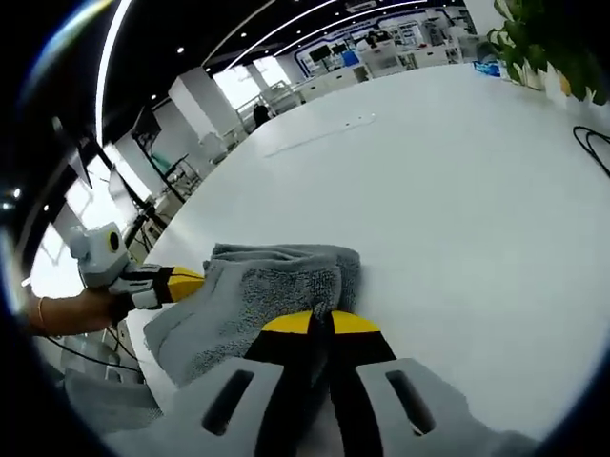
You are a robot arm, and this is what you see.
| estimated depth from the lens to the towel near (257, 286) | 0.14 metres |
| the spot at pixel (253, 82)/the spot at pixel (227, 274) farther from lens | the spot at pixel (253, 82) |
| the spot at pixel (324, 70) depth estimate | 4.62 metres |
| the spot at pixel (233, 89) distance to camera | 4.46 metres |
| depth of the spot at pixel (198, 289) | 0.19 metres |
